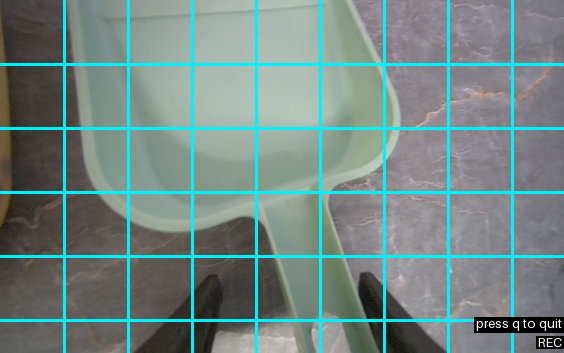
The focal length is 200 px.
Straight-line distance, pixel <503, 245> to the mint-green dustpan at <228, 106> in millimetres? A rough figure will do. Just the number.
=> 211
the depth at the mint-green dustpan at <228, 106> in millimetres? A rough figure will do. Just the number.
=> 114
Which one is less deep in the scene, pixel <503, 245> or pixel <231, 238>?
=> pixel <231, 238>
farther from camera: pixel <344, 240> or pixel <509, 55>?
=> pixel <509, 55>
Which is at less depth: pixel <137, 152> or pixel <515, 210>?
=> pixel <137, 152>
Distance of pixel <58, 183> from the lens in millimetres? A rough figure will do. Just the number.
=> 94
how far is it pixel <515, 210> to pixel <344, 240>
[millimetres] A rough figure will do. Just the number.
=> 143
